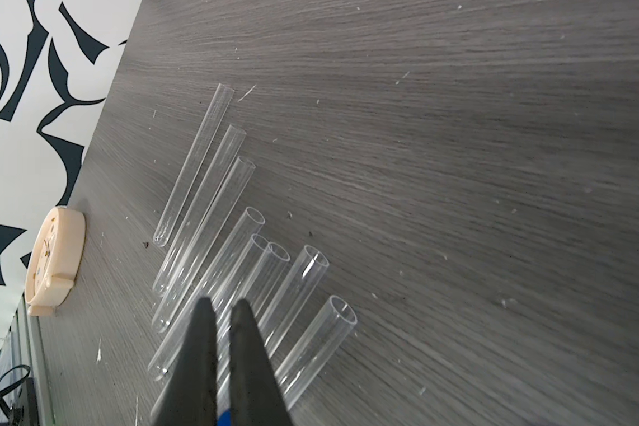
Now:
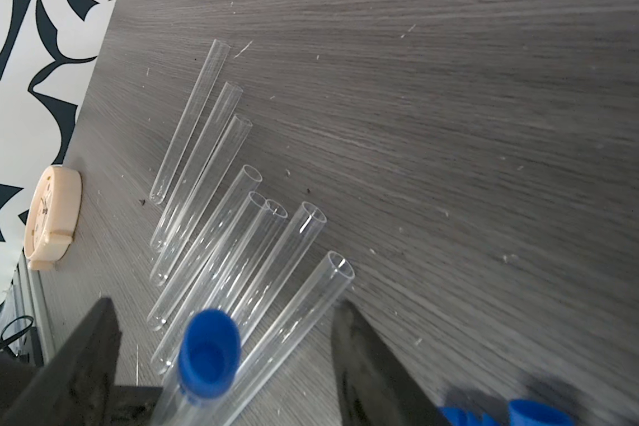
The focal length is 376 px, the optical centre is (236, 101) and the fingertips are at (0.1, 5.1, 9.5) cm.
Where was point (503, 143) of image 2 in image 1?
[496, 186]
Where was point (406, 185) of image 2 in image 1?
[405, 228]
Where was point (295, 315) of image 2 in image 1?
[298, 363]
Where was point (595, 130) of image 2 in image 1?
[582, 174]
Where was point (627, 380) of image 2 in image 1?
out of view
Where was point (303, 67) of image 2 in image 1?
[304, 111]
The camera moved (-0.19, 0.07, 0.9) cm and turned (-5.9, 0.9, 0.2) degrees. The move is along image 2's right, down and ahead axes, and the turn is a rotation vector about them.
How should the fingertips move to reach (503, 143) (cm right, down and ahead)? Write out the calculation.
In image 1: (496, 186)
Lens distortion: small
With the camera's turn undone = (496, 186) rotated by (5.9, -0.9, -0.2) degrees = (483, 145)
Shift in x = 483 − 503 = -20 px
Pixels from centre = 483 − 236 = 247 px
Depth = (focal length × move right − pixels from centre × move ahead) / shift = (376 × (-0.19) − 247 × 0.9) / (-20) = (-71.44 − 222.3) / (-20) = -293.74 / (-20) = 14.7 cm
Right of the camera ≈ 10.5 cm
Down from the camera ≈ 1.5 cm
Offset = (right, down, depth) − fingertips = (10.5, 1.5, 14.7) − (0.1, 5.1, 9.5) = (10.4, -3.6, 5.2) cm
Between the fingers? no
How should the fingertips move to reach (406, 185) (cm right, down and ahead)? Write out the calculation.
In image 1: (405, 228)
Lens distortion: small
With the camera's turn undone = (405, 228) rotated by (5.9, -0.9, -0.2) degrees = (394, 185)
Shift in x = 394 − 406 = -12 px
Pixels from centre = 394 − 236 = 158 px
Depth = (focal length × move right − pixels from centre × move ahead) / shift = (376 × (-0.19) − 158 × 0.9) / (-12) = (-71.44 − 142.2) / (-12) = -213.64 / (-12) = 17.8 cm
Right of the camera ≈ 8.1 cm
Down from the camera ≈ 3.7 cm
Offset = (right, down, depth) − fingertips = (8.1, 3.7, 17.8) − (0.1, 5.1, 9.5) = (8.0, -1.4, 8.3) cm
Between the fingers? no
